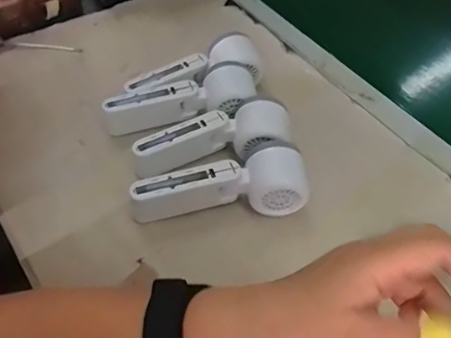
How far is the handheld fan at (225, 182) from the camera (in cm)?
45.7
